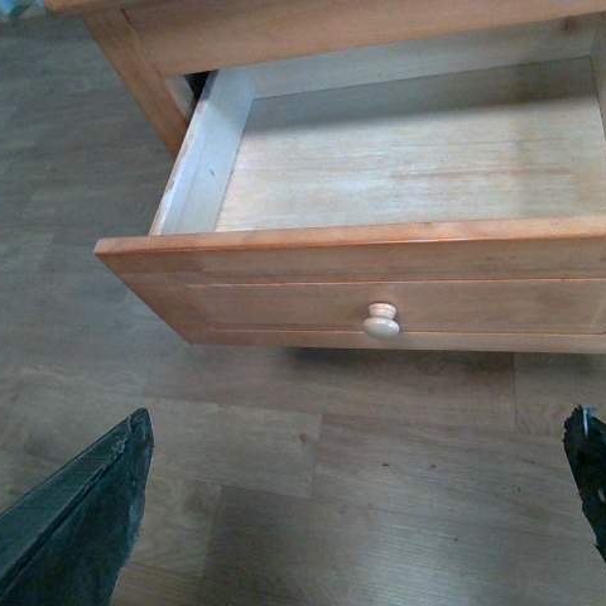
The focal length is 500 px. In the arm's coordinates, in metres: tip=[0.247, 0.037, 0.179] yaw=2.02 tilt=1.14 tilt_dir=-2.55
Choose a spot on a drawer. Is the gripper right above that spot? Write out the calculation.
Drawer: at (408, 304)
Where the gripper would land: (452, 602)
Offset right in the image ~ 0.005 m (measured parallel to the ground, though from here the point appears left of the landing spot)
Offset up in the image ~ 0.152 m
Image right, in the arm's axes = (cos(yaw), sin(yaw)) = (cos(2.02), sin(2.02)) = (-0.434, 0.901)
Image up, in the arm's axes = (-sin(yaw), cos(yaw)) = (-0.901, -0.434)
Move = offset right * image right + offset up * image up = 0.005 * (-0.434, 0.901) + 0.152 * (-0.901, -0.434) = (-0.139, -0.061) m
Goal = tip + move = (0.247, 0.037) + (-0.139, -0.061) = (0.108, -0.024) m
Length of the move = sqrt((-0.139)**2 + (-0.061)**2) = 0.152 m
Lined up (within 0.02 m)? 0.152 >= 0.02, so no
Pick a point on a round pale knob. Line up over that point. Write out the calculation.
Round pale knob: at (381, 322)
Where the gripper would land: (452, 602)
Offset right in the image ~ -0.012 m
Offset up in the image ~ 0.138 m
Image right, in the arm's axes = (cos(yaw), sin(yaw)) = (cos(2.02), sin(2.02)) = (-0.434, 0.901)
Image up, in the arm's axes = (-sin(yaw), cos(yaw)) = (-0.901, -0.434)
Move = offset right * image right + offset up * image up = -0.012 * (-0.434, 0.901) + 0.138 * (-0.901, -0.434) = (-0.119, -0.071) m
Goal = tip + move = (0.247, 0.037) + (-0.119, -0.071) = (0.128, -0.034) m
Length of the move = sqrt((-0.119)**2 + (-0.071)**2) = 0.139 m
Lined up before moving (within 0.02 m)? 0.139 >= 0.02, so no
